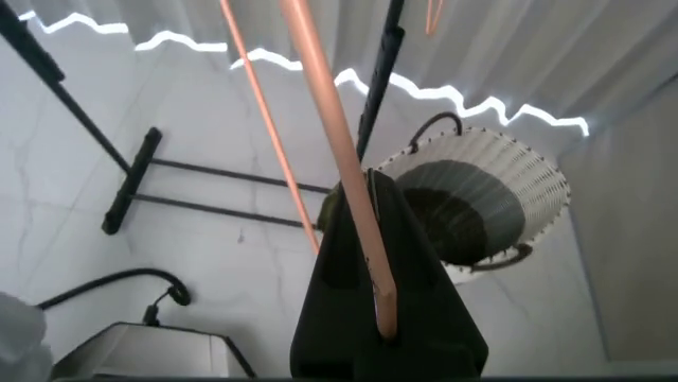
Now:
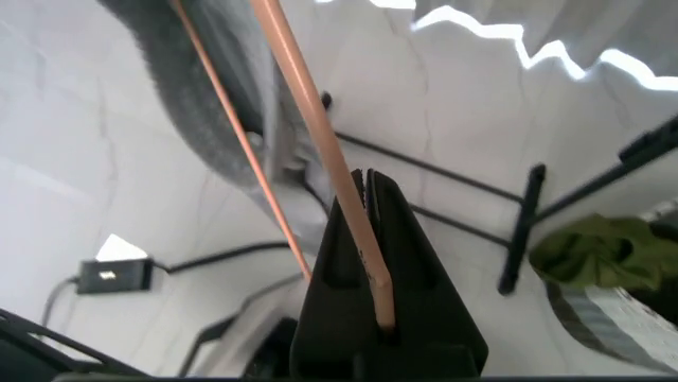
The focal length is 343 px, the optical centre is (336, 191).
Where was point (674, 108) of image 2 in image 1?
[433, 110]
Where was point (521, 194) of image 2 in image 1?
[332, 187]
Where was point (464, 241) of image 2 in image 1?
[295, 235]
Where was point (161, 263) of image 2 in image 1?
out of view
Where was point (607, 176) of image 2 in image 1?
[357, 151]
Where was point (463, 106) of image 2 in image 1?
[282, 126]
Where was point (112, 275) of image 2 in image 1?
out of view
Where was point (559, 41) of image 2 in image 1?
[351, 69]
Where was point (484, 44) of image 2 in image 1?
[294, 75]
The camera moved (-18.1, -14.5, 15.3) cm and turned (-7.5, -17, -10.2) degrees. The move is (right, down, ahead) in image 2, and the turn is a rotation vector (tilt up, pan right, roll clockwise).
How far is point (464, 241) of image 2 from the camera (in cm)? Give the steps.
Match in image 1: (295, 235)
Lens distortion: small
Corrected for the turn = (295, 235) rotated by (7.5, 17, 10.2) degrees = (394, 191)
Disparity in x = 394 - 464 = -70 px
Pixels from centre = 394 - 336 = 58 px
Depth = (focal length × move right - pixels from centre × move ahead) / disparity = (343 × (-18.1) - 58 × 15.3) / (-70) = (-6208.3 - 887.4) / (-70) = -7095.7 / (-70) = 101.4 cm
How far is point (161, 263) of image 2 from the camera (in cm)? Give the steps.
Match in image 1: out of view, so can't triangulate
Estimated depth ≈ 109.4 cm
